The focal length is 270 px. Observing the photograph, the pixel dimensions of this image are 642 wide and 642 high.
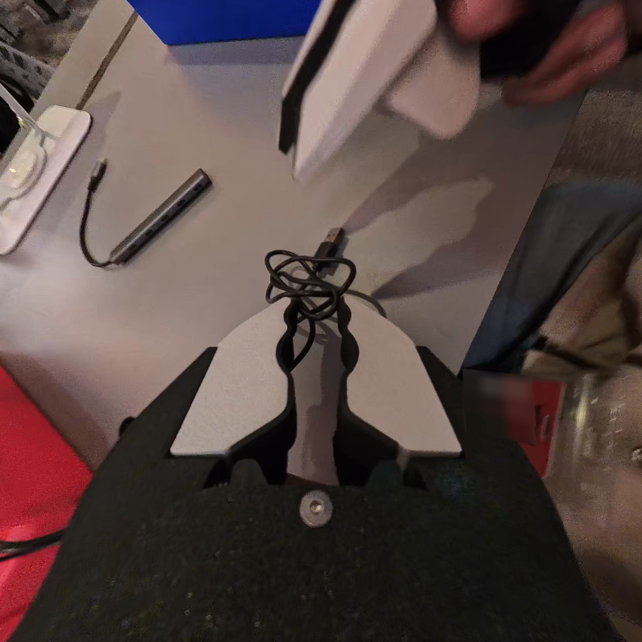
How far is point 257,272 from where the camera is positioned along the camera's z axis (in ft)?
0.67

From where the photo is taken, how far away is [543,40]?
0.288 feet

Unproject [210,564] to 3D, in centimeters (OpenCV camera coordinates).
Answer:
(-1.7, 3.8, 4.2)

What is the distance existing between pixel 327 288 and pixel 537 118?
159mm

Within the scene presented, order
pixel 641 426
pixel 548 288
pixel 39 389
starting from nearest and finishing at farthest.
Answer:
pixel 641 426 < pixel 548 288 < pixel 39 389

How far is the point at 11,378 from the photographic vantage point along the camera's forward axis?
0.28 metres

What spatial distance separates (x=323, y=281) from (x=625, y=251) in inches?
7.88

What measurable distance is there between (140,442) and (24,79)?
2.61 meters

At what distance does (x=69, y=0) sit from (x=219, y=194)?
15.690ft

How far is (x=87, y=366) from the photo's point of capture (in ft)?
0.81

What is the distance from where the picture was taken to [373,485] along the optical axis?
0.06 m

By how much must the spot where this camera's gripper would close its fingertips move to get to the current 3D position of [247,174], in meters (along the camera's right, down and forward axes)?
(-0.063, -0.118, 0.092)

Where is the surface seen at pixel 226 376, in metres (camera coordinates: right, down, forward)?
(-0.029, 0.017, 0.082)

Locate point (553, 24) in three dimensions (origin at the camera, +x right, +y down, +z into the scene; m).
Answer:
(0.072, -0.092, 0.084)

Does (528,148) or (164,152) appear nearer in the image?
(528,148)

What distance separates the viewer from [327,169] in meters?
0.20

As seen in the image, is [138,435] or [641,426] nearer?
[138,435]

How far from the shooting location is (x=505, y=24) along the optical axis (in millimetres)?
87

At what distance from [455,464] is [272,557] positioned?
42mm

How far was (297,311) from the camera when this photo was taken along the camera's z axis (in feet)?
0.42

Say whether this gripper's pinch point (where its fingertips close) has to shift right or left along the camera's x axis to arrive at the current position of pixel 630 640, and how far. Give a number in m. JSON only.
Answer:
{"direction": "right", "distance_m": 0.134}

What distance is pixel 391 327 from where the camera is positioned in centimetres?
10.4

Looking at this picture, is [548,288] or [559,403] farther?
[548,288]

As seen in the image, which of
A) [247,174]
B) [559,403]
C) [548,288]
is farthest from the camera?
[247,174]

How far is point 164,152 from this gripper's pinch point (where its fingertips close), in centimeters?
27.9

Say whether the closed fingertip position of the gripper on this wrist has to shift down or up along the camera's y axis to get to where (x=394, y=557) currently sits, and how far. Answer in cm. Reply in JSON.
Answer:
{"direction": "down", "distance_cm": 4.8}
